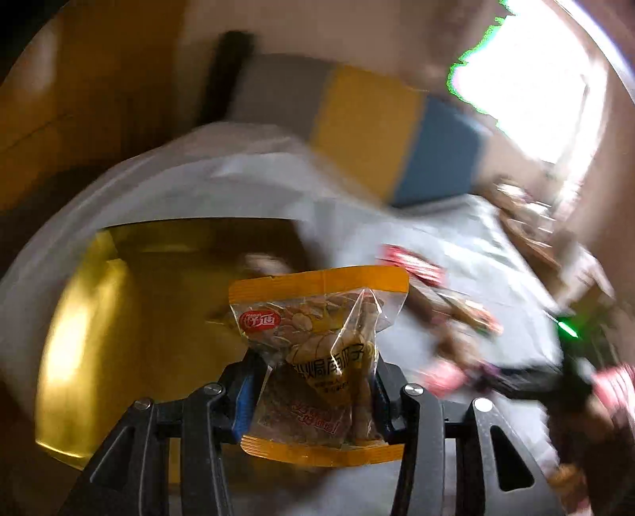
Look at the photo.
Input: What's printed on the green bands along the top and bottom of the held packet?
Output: The bands are orange, not green
Input: Distance from pixel (402, 76) to the open gold box located at (131, 302)? (in mm) Use a full sentence.
Output: Going straight from the open gold box located at (131, 302) to pixel (402, 76) covers 1314 mm.
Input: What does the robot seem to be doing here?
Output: Picking up and moving packaged snacks
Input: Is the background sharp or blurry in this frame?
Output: Blurry, looks like motion blur
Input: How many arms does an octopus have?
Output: Eight
Input: From the camera's point of view, is the open gold box located at (131, 302) or pixel (431, 222) farther away? Use a full sentence.
Output: Depth comparison of pixel (431, 222) and the open gold box located at (131, 302): the farther is pixel (431, 222).
Input: What is the direct line distance between pixel (396, 277) and pixel (468, 285)? (in mm) Use a full sentence.
Output: The real-world distance between pixel (396, 277) and pixel (468, 285) is approximately 417 mm.
